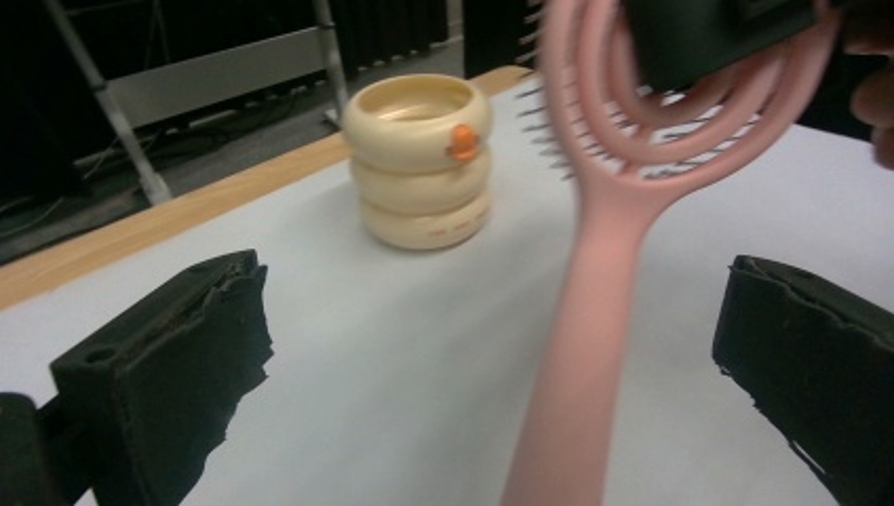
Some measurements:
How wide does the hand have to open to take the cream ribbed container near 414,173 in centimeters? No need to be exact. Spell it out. Ten centimetres.
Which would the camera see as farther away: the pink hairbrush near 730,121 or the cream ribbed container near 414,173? The cream ribbed container.
